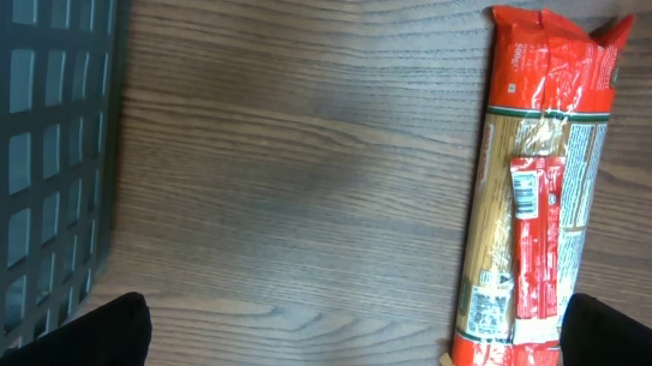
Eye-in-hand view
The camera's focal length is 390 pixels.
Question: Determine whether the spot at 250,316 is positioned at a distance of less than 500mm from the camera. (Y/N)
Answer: Y

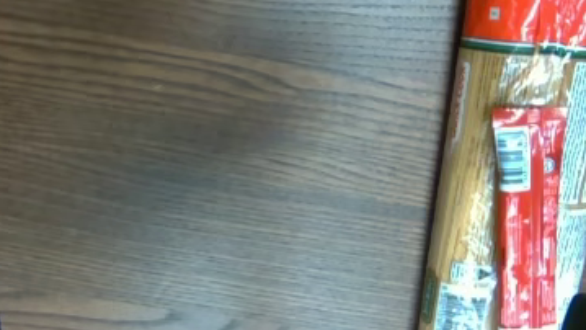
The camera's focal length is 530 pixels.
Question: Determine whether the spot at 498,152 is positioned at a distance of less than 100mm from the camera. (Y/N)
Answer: N

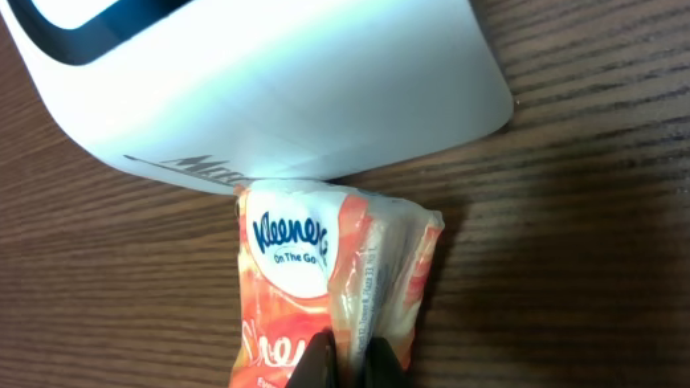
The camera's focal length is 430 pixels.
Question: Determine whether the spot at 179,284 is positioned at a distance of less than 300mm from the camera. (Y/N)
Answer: Y

